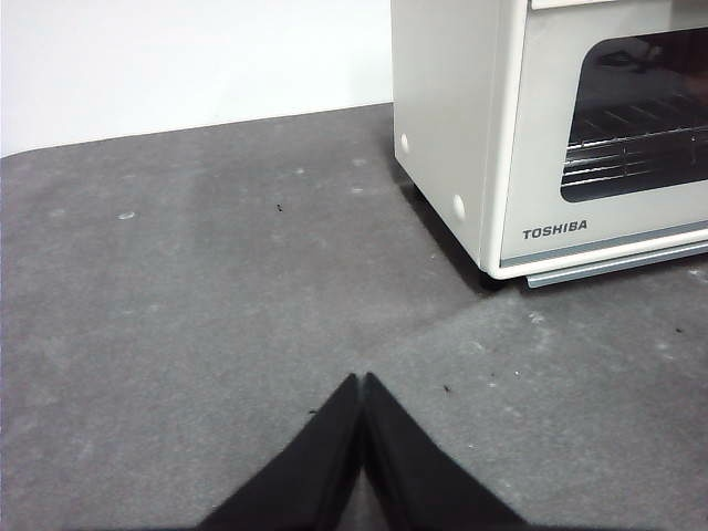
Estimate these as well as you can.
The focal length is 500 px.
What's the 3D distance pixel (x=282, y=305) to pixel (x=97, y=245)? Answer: About 19.6 cm.
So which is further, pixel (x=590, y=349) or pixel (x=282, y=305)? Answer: Pixel (x=282, y=305).
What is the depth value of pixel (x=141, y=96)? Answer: About 63.9 cm.
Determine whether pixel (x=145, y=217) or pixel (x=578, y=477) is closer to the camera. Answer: Pixel (x=578, y=477).
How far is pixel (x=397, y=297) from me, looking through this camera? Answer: About 34.3 cm.
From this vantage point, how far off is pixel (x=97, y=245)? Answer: About 43.0 cm.
